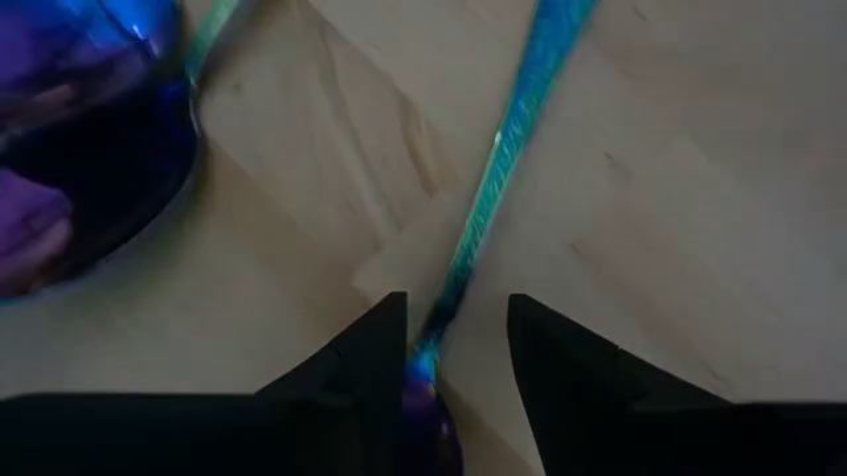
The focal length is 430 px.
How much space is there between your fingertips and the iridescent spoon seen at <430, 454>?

Distance from the claw tips to the iridescent spoon seen at <430, 454> is estimated at 35 mm.

